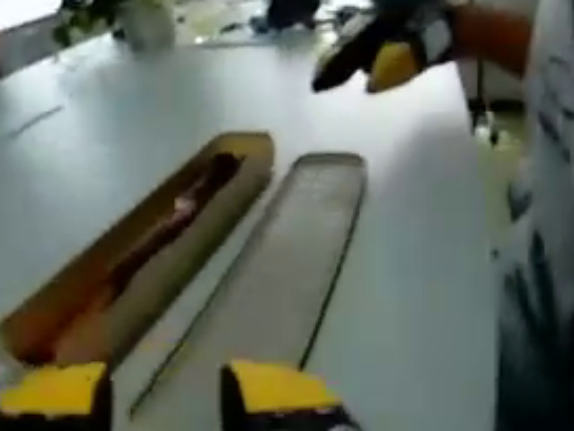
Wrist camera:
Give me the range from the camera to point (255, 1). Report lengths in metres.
1.549 m.

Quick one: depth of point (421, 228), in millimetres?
247 mm.

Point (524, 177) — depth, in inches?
17.4 in.

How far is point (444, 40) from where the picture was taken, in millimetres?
311 mm.

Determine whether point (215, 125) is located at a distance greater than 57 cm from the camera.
No.

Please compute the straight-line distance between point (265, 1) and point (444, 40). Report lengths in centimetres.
138.3 cm.

